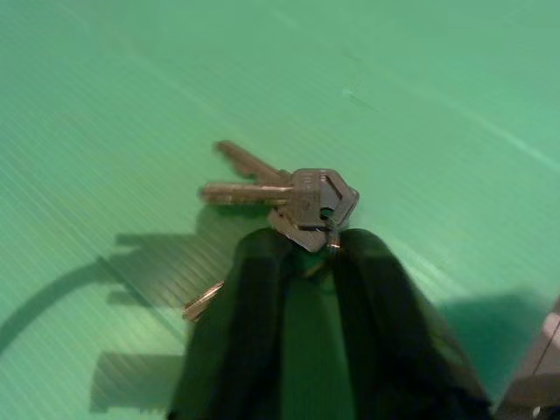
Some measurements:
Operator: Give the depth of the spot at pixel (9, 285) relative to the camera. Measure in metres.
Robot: In this image, the depth of the spot at pixel (9, 285) is roughly 0.111 m.
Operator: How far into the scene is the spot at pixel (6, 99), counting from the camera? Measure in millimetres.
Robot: From the lens, the spot at pixel (6, 99) is about 134 mm away.
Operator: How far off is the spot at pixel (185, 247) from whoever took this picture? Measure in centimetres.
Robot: From where the picture was taken, the spot at pixel (185, 247) is about 11.3 cm away.
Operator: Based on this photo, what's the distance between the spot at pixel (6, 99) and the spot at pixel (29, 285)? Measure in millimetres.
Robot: Measured point to point, the spot at pixel (6, 99) and the spot at pixel (29, 285) are 74 mm apart.
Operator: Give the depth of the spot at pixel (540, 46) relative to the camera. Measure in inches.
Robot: Relative to the camera, the spot at pixel (540, 46) sits at a depth of 5.5 in.
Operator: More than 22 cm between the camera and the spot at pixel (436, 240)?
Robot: no
